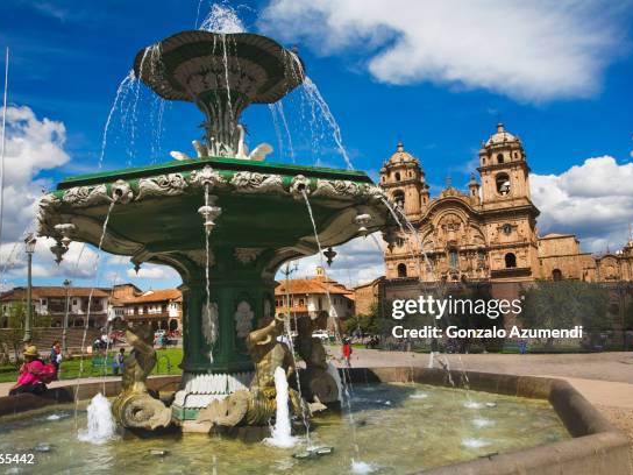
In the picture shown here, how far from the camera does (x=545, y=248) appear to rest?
71512 mm

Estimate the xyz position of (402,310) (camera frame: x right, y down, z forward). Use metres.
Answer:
(6.16, 5.24, 38.50)

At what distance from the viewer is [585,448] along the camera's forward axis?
3950 mm

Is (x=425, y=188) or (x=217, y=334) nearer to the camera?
(x=217, y=334)

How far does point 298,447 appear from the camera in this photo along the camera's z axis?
601 centimetres

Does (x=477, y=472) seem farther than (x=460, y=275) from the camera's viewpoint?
No

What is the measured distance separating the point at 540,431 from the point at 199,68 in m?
6.78

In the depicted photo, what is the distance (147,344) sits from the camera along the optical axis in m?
7.26

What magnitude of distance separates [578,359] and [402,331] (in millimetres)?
13459

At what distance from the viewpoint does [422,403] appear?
8938 mm

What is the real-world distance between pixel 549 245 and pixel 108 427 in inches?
2864

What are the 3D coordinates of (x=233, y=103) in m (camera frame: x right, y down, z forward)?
(-1.30, -2.09, 8.30)

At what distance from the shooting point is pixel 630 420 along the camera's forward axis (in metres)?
8.66

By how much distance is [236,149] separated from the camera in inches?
319

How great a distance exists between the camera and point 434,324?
3632cm

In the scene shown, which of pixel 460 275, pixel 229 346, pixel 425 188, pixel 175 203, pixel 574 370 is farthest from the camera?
pixel 425 188

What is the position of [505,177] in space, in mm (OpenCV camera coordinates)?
(22005, -6978, 62224)

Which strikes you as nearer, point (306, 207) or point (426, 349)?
point (306, 207)

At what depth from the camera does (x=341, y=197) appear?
20.9 ft

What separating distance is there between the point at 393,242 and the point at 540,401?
12.0ft

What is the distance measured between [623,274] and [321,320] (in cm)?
6851

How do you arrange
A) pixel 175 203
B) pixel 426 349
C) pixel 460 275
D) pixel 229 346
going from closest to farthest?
pixel 175 203 < pixel 229 346 < pixel 426 349 < pixel 460 275

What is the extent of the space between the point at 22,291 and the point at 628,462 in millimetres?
84425
